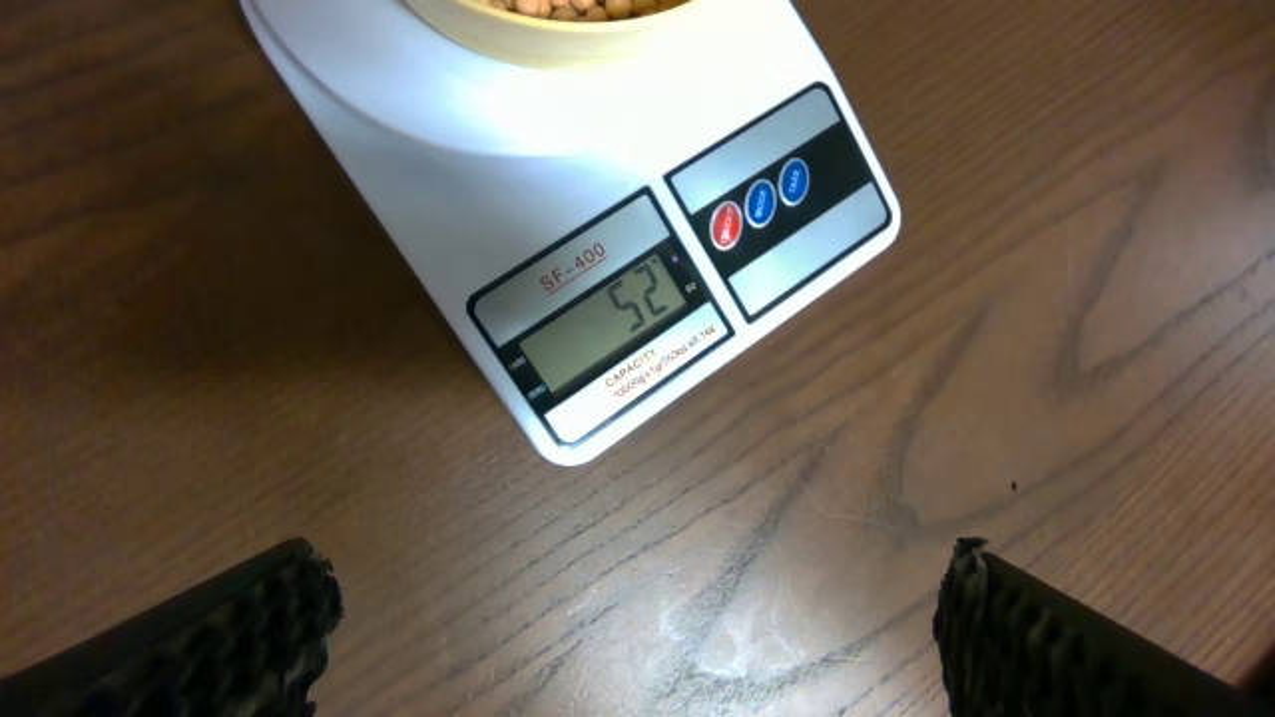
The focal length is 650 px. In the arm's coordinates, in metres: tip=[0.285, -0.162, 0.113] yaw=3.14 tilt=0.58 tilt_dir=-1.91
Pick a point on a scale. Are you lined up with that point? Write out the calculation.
Scale: pixel (630, 202)
Where the gripper would land: (561, 494)
Error right in the image ≈ 0.016 m
Error up in the image ≈ 0.090 m
Image right, in the arm's axes = (cos(yaw), sin(yaw)) = (cos(3.14), sin(3.14)) = (-1.000, 0.002)
Image up, in the arm's axes = (-sin(yaw), cos(yaw)) = (-0.002, -1.000)
Move = error right · image right + error up · image up = 0.016 · (-1.000, 0.002) + 0.090 · (-0.002, -1.000) = (-0.016, -0.090) m
Target = tip + move = (0.285, -0.162) + (-0.016, -0.090) = (0.269, -0.252) m
Distance to move = √((-0.016)² + (-0.090)²) = 0.091 m
Lined up (within 0.02 m)? 0.091 ≥ 0.02, so no
